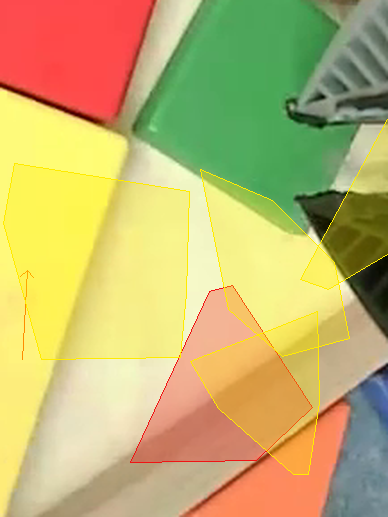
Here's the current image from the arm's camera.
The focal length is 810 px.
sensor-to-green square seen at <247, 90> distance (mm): 132
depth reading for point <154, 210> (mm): 137
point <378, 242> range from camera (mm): 113
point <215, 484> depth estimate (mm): 141
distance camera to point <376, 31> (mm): 103
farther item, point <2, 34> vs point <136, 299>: point <136, 299>
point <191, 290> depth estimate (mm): 142
